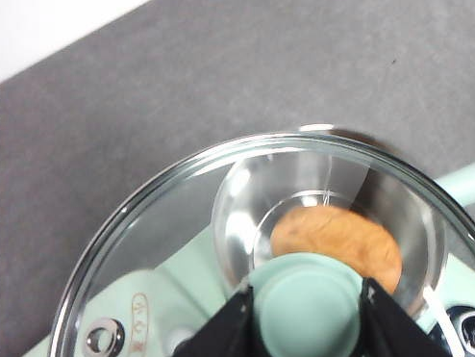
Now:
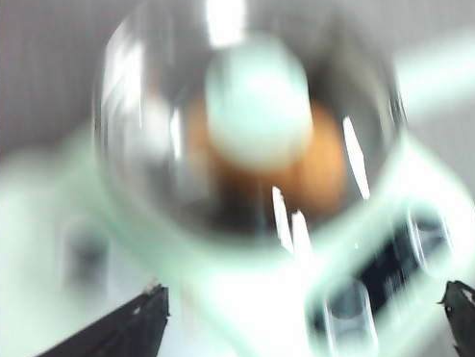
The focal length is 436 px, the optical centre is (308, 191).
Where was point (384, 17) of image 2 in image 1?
[414, 143]
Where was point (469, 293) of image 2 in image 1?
on the gripper
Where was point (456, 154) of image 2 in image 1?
out of view
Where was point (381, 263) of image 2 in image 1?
out of view
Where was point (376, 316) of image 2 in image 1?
out of view
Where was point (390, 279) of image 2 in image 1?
out of view
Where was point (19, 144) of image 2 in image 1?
hidden
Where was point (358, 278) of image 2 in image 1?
out of view
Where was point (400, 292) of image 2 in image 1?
out of view
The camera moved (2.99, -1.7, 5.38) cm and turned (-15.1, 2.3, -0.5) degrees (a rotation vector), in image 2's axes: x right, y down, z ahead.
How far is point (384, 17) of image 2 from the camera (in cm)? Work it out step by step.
Same point in image 1: (414, 143)
Lens distortion: small
Corrected for the turn = (414, 143) rotated by (15.1, -2.3, 0.5) degrees = (403, 22)
Parallax in x = 403 - 384 = 19 px
Pixels from centre = 403 - 308 = 95 px
Depth = (focal length * move right - pixels from centre * move ahead) / parallax = (436 * 2.99 - 95 * 5.38) / 19 = (1303.64 - 511.1) / 19 = 792.54 / 19 = 41.7 cm
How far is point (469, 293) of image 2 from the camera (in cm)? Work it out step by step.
Same point in image 1: it moves with the camera, so can't triangulate
Depth ≈ 10.9 cm
